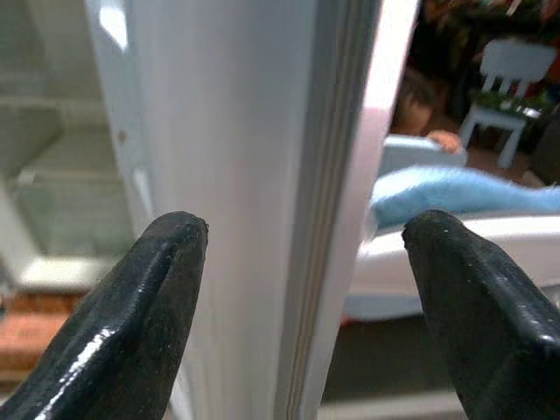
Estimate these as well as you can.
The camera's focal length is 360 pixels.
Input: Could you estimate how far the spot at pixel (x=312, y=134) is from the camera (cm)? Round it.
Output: The camera is 15 cm from the spot at pixel (x=312, y=134).
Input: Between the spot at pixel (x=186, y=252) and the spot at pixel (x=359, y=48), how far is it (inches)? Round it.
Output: Just about 4 in.
